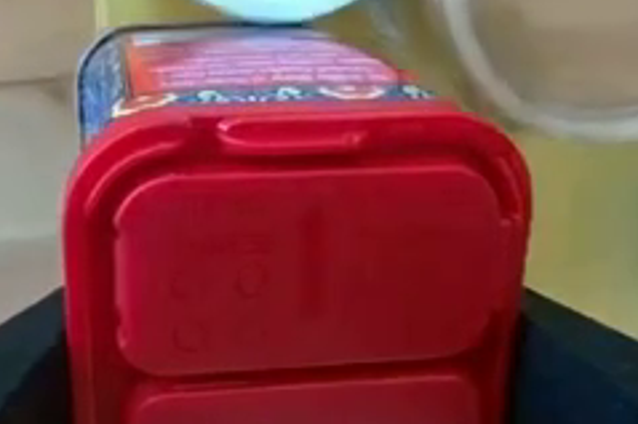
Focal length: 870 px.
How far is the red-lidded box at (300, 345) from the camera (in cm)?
8.7
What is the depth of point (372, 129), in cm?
8.1
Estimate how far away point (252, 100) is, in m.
0.09
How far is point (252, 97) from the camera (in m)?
0.09
